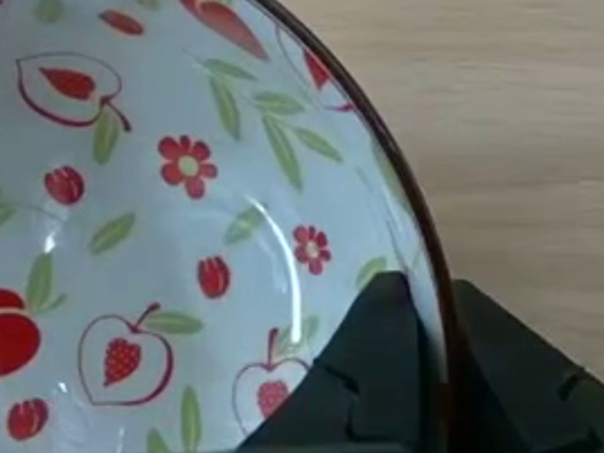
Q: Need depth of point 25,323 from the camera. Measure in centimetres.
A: 15.8
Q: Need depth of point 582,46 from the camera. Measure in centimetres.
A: 23.9
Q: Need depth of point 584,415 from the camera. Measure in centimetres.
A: 6.5
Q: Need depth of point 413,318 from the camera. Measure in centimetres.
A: 8.8
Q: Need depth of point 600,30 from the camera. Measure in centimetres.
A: 23.8
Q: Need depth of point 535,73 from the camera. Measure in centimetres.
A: 24.4
